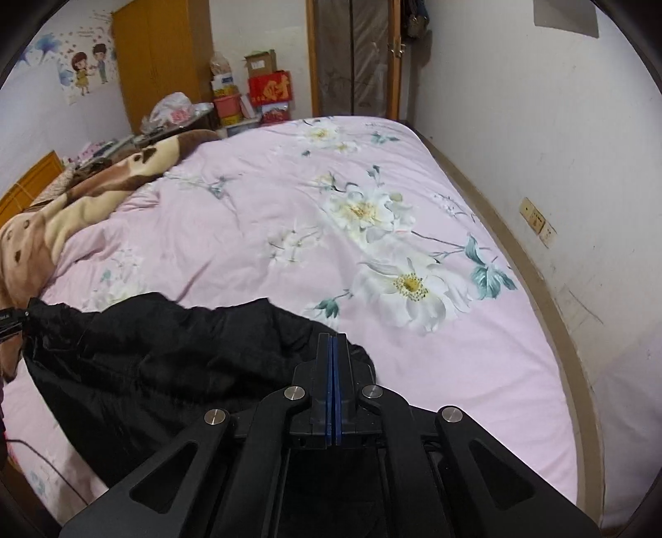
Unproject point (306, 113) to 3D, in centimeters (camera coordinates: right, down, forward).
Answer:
(-21.2, -164.5, 214.0)

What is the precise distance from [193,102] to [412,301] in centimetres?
220.2

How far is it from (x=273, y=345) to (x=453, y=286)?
0.24m

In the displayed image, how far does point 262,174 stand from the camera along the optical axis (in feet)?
2.07

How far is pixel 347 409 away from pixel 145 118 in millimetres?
2235

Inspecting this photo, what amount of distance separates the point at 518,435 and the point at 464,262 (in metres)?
0.25

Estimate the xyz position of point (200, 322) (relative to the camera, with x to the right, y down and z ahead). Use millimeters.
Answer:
(-161, 56, 287)

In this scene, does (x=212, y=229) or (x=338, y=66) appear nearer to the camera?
(x=212, y=229)

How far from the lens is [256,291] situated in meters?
0.39

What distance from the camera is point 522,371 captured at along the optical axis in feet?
0.73

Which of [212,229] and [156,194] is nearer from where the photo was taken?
[212,229]

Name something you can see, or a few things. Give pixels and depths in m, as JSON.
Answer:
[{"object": "bed", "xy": [289, 231], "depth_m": 0.466}]

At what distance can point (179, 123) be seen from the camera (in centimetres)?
128.6

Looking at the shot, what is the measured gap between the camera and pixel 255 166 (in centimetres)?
67.8

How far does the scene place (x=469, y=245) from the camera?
355 millimetres

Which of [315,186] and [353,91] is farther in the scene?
[353,91]

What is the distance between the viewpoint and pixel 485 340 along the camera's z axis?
258mm

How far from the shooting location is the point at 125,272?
44.1cm
